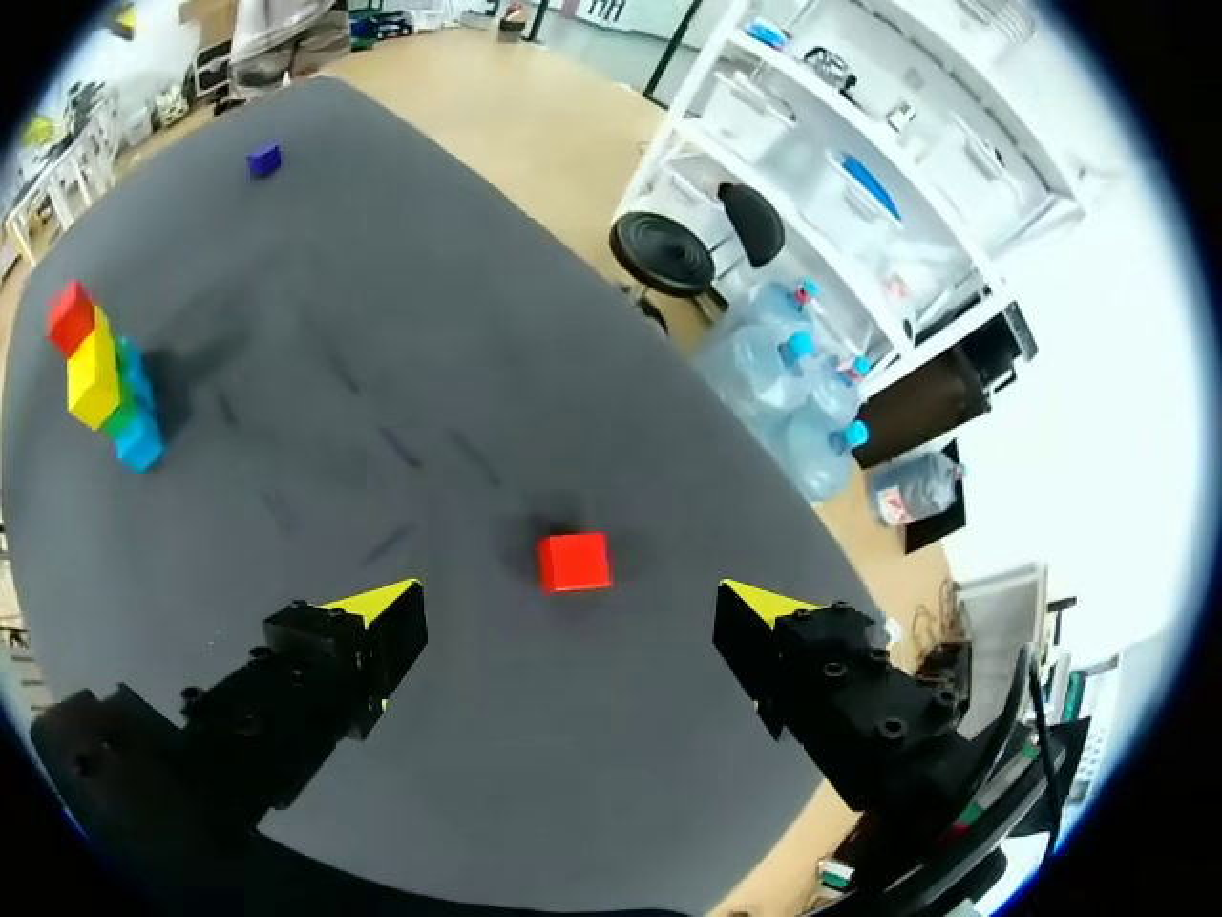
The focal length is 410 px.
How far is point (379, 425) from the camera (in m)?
0.23
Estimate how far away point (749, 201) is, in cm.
85.1
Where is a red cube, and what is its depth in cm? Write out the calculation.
Location: (575, 562)
Edges: (572, 536), (577, 589)
Size in pixels = √((577 - 572)² + (589 - 536)²) = 53 px
Physical size ≈ 2.9 cm
Depth = focal length × physical size / size in pixels = 410 × 2.9 / 53 = 22.4 cm
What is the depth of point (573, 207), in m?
1.47
